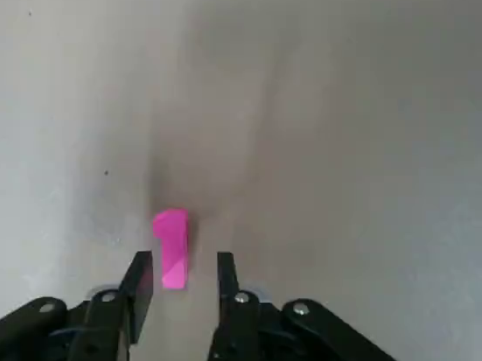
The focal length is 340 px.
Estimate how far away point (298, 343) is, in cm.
9.6
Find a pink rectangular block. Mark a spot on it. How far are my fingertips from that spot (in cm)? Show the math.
Where the fingertips would meet: at (185, 269), depth ~ 15.6 cm
Pink rectangular block: at (171, 222), depth ~ 16.7 cm
Ahead = object depth - fingertip depth = 16.7 - 15.6 = 1.1 cm
Right of the fingertips ~ -0.7 cm
Down from the fingertips ~ -2.0 cm
Distance = sqrt(ahead**2 + right**2 + down**2) = sqrt(1.1**2 + (-0.7)**2 + (-2.0)**2) = 2.4 cm
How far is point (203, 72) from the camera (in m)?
0.16
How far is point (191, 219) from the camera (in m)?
0.17
